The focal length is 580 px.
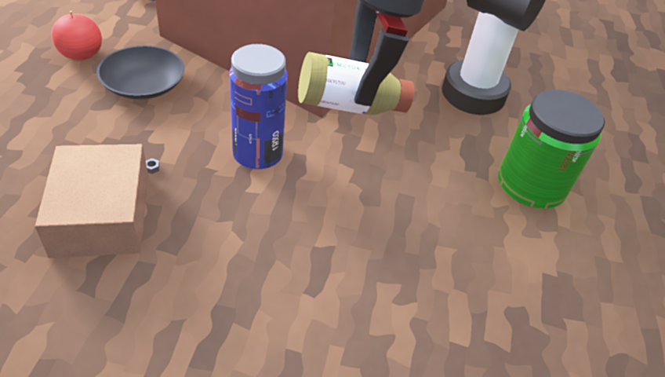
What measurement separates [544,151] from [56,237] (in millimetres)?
526

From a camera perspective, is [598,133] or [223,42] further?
[223,42]

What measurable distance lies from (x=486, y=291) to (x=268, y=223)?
251mm

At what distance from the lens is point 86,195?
0.589 metres

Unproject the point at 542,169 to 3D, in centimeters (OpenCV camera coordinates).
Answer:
(24.1, -2.2, 66.5)

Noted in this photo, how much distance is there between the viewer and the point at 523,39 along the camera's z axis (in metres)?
0.988

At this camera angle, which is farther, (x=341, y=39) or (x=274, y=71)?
(x=341, y=39)

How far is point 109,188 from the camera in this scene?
59.9 cm

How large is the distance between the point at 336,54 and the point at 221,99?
6.92 inches

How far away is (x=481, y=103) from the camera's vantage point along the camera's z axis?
0.812m

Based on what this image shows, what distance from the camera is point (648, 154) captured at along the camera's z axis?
2.658ft

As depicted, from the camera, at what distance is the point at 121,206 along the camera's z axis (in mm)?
584

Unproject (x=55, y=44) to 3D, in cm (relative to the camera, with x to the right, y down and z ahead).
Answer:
(-38.1, -19.8, 79.3)

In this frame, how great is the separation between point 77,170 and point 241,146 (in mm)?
181

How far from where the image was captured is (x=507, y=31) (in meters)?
0.752

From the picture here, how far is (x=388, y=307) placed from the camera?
59.6 centimetres

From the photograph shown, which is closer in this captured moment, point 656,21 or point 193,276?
point 193,276
